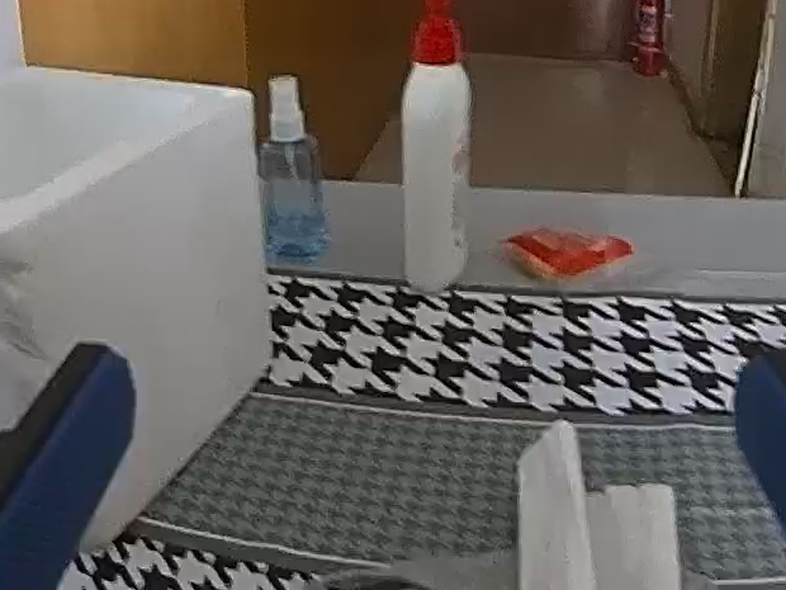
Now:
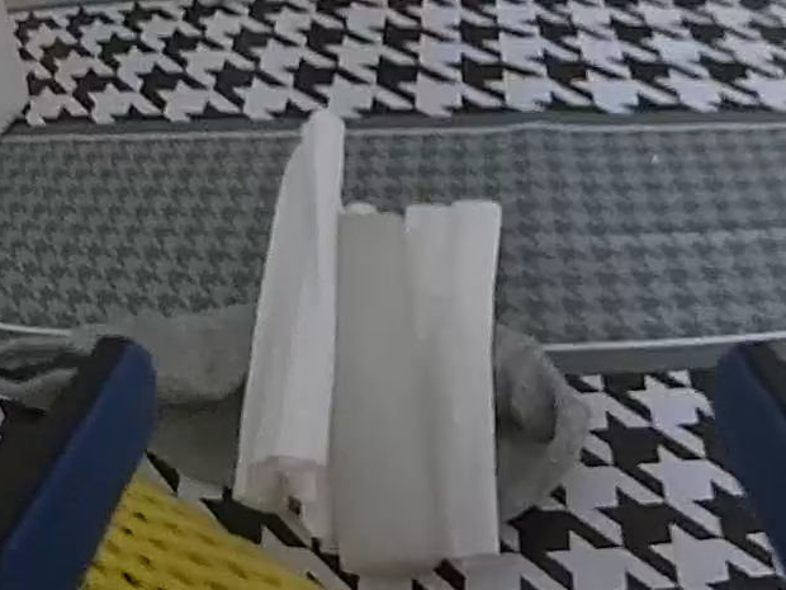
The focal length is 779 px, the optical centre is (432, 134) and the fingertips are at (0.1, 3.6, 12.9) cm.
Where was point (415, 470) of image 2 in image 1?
out of view
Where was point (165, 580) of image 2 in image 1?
out of view
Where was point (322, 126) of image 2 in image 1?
[562, 431]
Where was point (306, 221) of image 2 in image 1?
[561, 501]
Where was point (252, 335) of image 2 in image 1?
[519, 572]
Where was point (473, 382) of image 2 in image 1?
out of view
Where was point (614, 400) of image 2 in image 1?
out of view
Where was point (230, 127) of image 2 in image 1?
[454, 411]
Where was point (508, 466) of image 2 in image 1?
out of view
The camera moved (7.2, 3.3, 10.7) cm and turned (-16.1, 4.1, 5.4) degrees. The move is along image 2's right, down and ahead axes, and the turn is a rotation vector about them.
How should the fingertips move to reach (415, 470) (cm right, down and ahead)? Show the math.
Same point in image 1: out of view, so can't triangulate
Depth ≈ 16.4 cm
Right of the camera ≈ -0.4 cm
Down from the camera ≈ 7.6 cm
From the fingertips = (right, down, depth) - fingertips = (-0.4, 7.6, 16.4) - (0.1, 3.6, 12.9) = (-0.5, 4.0, 3.5) cm
Between the fingers? no
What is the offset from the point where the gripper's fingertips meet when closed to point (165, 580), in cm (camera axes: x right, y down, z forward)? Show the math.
Same point in image 1: out of view, so can't triangulate
Depth ≈ 14.4 cm
Right of the camera ≈ -5.9 cm
Down from the camera ≈ 9.8 cm
From the fingertips = (right, down, depth) - fingertips = (-5.9, 9.8, 14.4) - (0.1, 3.6, 12.9) = (-6.0, 6.2, 1.5) cm
Between the fingers? no
